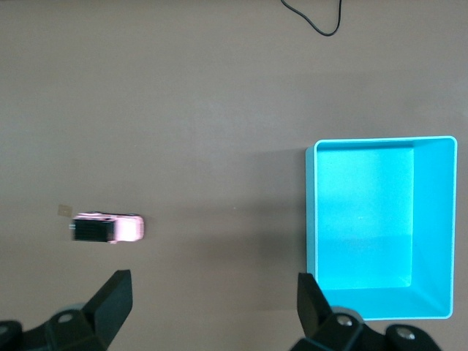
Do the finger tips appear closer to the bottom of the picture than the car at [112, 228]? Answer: Yes.
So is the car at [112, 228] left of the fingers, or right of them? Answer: Left.
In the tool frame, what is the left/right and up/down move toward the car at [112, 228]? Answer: 21.8 cm to the left and 8.0 cm down.
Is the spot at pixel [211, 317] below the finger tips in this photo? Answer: Yes.
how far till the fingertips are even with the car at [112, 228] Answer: About 36.3 cm.
